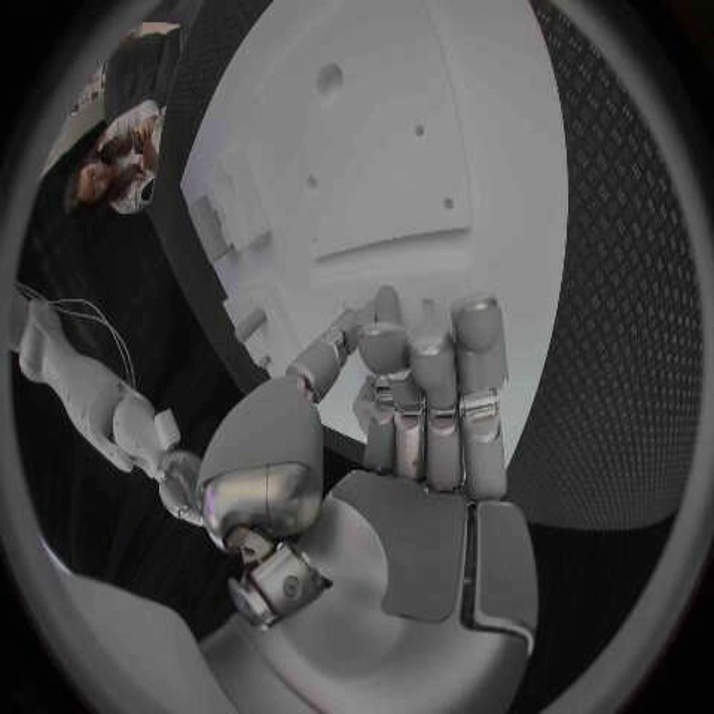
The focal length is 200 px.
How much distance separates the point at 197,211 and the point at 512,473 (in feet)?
1.346

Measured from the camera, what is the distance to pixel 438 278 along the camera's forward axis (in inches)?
4.00

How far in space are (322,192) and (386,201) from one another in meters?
0.042

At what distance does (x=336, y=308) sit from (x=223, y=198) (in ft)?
0.447

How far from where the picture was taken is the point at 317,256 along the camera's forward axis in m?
0.134

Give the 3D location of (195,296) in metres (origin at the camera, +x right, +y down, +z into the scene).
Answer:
(-0.397, -0.114, 0.378)

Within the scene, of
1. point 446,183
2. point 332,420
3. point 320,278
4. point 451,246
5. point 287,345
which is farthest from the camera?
point 332,420

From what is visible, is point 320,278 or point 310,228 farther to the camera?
point 320,278

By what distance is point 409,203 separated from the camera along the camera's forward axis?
8.7 cm

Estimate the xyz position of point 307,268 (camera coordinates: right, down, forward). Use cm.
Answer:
(-4.3, -5.7, 15.5)

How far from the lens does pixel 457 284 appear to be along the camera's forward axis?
98 millimetres

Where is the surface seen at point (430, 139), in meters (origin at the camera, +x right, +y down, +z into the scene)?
(0.031, -0.077, 0.066)

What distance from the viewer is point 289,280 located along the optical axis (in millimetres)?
174

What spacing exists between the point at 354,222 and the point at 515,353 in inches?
4.69

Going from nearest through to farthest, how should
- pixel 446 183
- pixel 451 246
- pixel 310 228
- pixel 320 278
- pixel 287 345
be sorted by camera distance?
pixel 446 183 < pixel 451 246 < pixel 310 228 < pixel 320 278 < pixel 287 345

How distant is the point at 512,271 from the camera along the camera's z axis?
0.273ft

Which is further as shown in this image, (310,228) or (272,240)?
(272,240)

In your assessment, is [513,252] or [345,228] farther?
[345,228]

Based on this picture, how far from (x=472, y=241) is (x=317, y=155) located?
0.095 metres

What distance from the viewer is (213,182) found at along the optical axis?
12.8 centimetres

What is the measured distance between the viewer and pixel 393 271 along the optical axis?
113mm

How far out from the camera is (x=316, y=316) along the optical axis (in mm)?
180

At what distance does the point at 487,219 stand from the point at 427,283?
4.3cm
